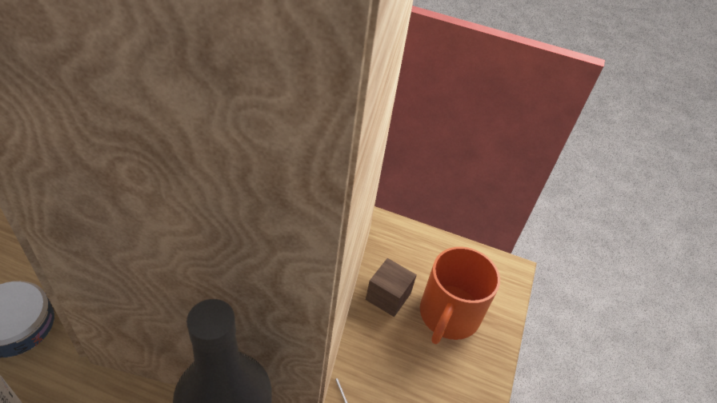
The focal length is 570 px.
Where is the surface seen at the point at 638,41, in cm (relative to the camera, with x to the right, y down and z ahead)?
(124.8, -71.0, 254.9)

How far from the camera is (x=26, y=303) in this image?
25.70 inches

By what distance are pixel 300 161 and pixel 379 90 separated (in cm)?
9.1

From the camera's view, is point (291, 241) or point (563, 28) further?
point (563, 28)

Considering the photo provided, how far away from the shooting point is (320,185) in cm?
36.1

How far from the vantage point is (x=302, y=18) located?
280 mm

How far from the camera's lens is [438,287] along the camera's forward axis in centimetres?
67.1

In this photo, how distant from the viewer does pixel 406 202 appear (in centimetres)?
126.1

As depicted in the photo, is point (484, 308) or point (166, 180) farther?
point (484, 308)

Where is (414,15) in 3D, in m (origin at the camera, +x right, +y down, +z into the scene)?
(0.093, -0.310, 0.954)

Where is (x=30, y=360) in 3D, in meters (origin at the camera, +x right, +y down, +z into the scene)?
(-0.369, 0.179, 0.645)

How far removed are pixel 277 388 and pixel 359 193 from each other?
263 mm

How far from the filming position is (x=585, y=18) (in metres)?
2.642

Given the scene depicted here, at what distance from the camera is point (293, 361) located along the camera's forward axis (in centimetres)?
54.1

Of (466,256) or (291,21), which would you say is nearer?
(291,21)

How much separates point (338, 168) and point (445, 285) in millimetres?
459

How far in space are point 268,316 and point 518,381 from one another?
41.48 inches

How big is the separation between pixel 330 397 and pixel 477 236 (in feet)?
2.248

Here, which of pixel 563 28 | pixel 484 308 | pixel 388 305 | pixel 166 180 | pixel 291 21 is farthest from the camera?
pixel 563 28

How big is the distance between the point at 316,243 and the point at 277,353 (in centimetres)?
18.0

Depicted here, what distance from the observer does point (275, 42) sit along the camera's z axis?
293mm

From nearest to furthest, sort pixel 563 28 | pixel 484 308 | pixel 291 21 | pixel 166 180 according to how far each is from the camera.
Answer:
pixel 291 21 → pixel 166 180 → pixel 484 308 → pixel 563 28

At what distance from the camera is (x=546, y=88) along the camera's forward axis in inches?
37.70
